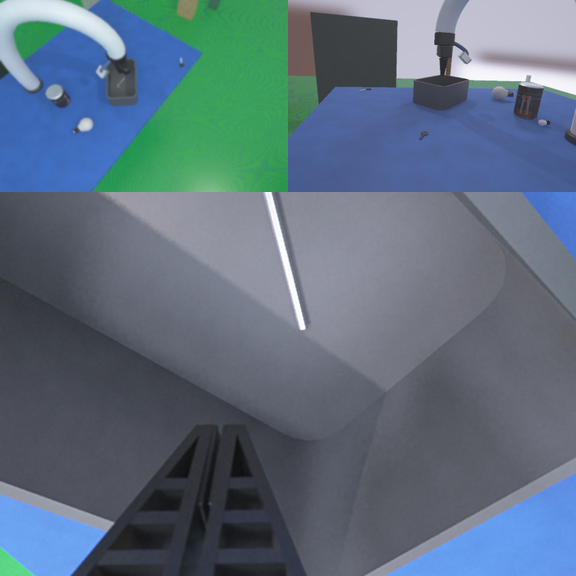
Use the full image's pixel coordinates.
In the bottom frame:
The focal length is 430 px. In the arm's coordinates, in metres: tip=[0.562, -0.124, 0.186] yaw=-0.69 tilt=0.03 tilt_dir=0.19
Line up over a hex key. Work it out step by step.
Hex key: at (274, 218)
Where the gripper would land: (254, 256)
Error right in the picture ≈ 0.009 m
Error up in the picture ≈ 0.014 m
Picture right, in the arm's axes = (cos(yaw), sin(yaw)) = (cos(-0.69), sin(-0.69)) = (0.771, -0.637)
Picture up, in the arm's axes = (-sin(yaw), cos(yaw)) = (0.637, 0.771)
Move = error right × picture right + error up × picture up = 0.009 × (0.771, -0.637) + 0.014 × (0.637, 0.771) = (0.016, 0.005) m
Goal = tip + move = (0.562, -0.124) + (0.016, 0.005) = (0.578, -0.119) m
Distance to move = √(0.016² + 0.005²) = 0.017 m
Lined up already (within 0.02 m)? 0.017 < 0.02, so yes
